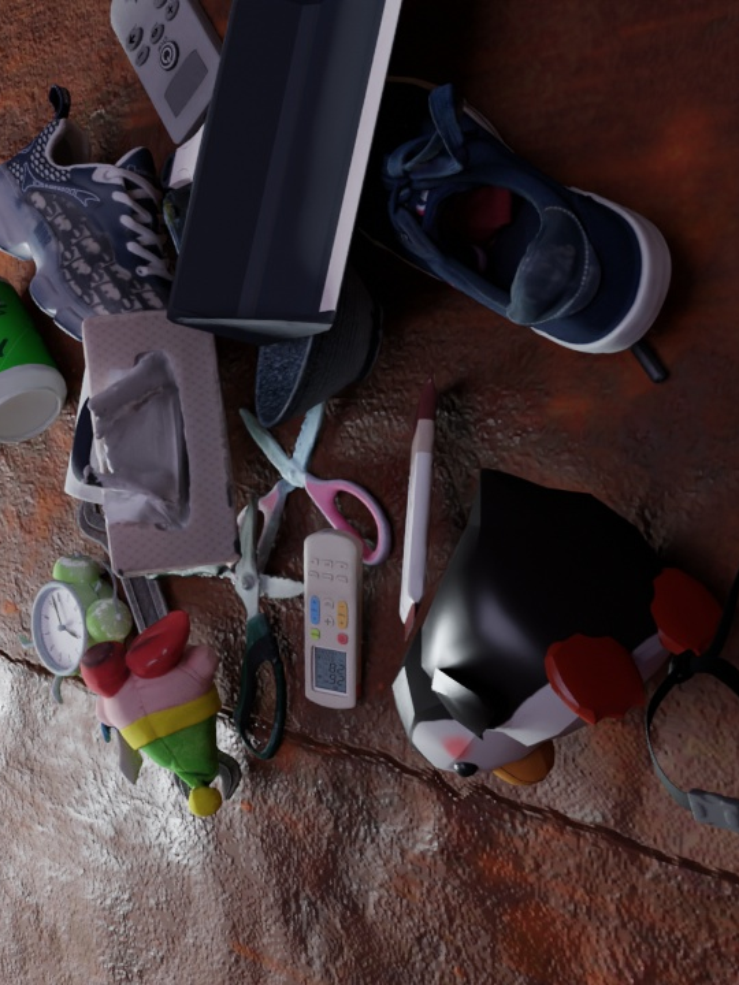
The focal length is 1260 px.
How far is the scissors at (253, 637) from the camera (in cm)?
93.0
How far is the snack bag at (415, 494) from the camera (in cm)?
75.3
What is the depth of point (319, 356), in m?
0.782
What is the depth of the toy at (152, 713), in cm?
91.6
